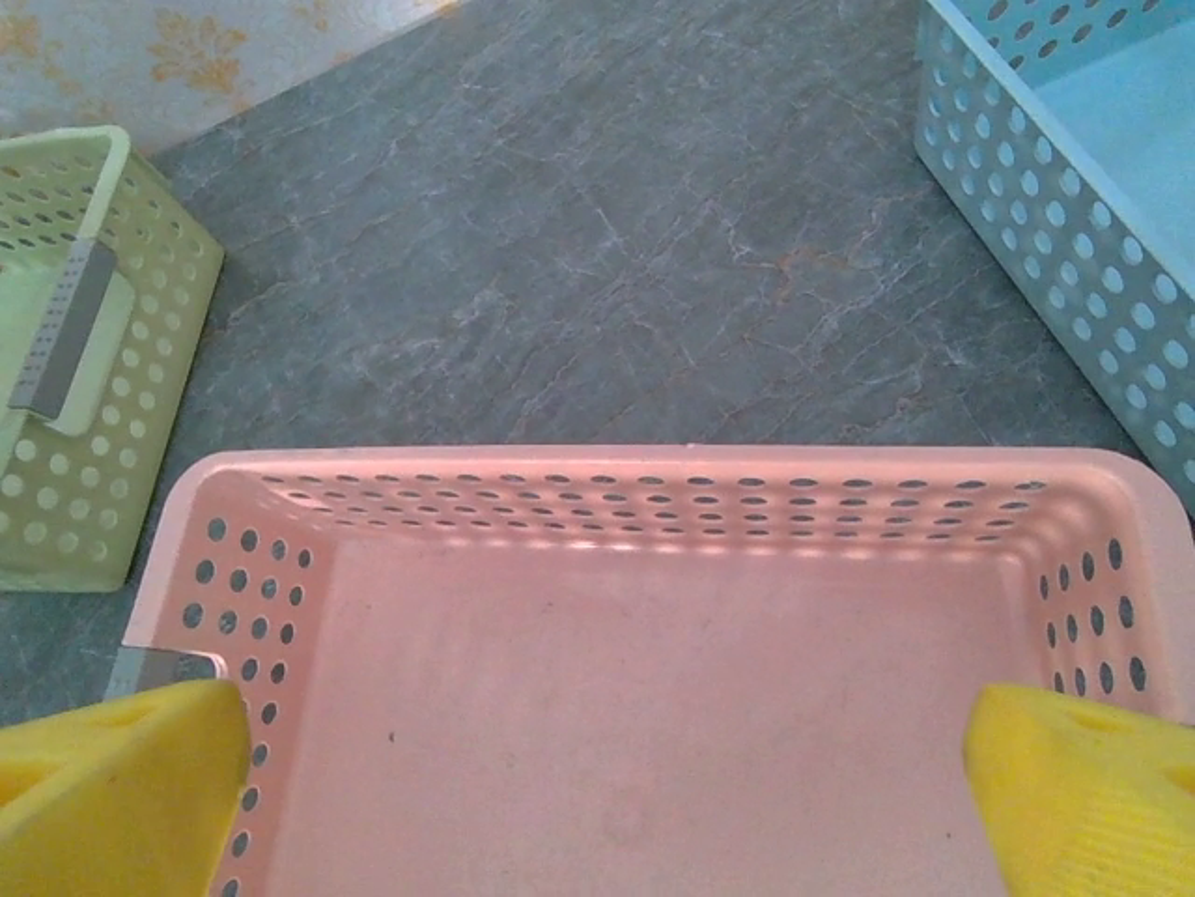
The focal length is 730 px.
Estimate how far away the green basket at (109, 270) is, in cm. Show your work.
Real size: about 21.1 cm
Edge pixels: (112, 128), (112, 589)
Size in pixels = 589 - 128 = 461 px
Distance from the camera = focal length * real size / size in pixels = 730 * 21.1 / 461 = 33.4 cm
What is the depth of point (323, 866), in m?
0.27
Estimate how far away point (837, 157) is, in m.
0.33
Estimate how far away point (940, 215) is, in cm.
31.0
